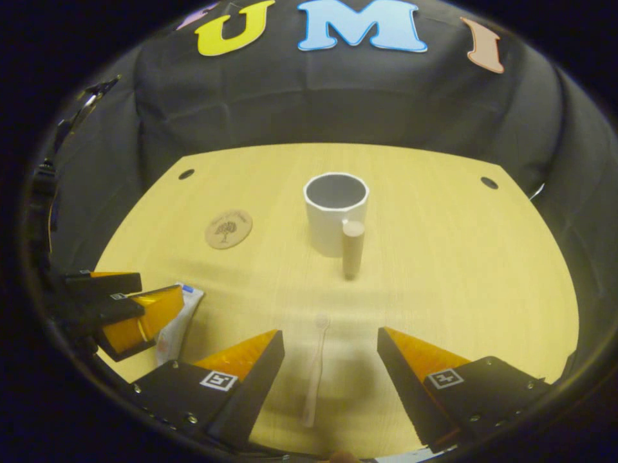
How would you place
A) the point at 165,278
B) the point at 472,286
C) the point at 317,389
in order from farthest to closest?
the point at 165,278 > the point at 472,286 > the point at 317,389

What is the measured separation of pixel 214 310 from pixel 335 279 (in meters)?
0.178

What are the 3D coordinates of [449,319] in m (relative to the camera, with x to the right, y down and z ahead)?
(0.181, 0.133, 0.202)

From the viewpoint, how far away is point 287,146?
59.2 centimetres

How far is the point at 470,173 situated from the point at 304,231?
51.2 centimetres

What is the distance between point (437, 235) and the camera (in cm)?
30.4

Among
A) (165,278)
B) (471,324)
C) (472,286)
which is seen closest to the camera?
(471,324)

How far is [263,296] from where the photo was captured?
262 millimetres

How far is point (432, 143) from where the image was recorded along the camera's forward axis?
0.501 meters

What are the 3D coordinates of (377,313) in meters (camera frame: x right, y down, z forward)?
(0.083, 0.116, 0.228)

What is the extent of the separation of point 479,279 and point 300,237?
299 mm

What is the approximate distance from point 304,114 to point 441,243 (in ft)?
1.797

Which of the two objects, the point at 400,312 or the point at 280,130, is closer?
the point at 400,312

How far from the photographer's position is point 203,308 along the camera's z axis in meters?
0.250

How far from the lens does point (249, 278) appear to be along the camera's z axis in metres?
0.282

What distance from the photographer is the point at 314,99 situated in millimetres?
491

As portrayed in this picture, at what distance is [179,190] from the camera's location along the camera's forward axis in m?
0.474

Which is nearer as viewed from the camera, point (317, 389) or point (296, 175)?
point (317, 389)

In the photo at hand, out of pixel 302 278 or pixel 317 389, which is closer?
pixel 317 389

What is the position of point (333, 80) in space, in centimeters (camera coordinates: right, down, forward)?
(5.0, -48.5, 42.9)

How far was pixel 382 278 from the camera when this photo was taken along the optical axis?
26.3 centimetres

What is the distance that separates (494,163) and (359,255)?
689mm

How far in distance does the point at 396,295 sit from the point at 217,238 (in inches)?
11.89
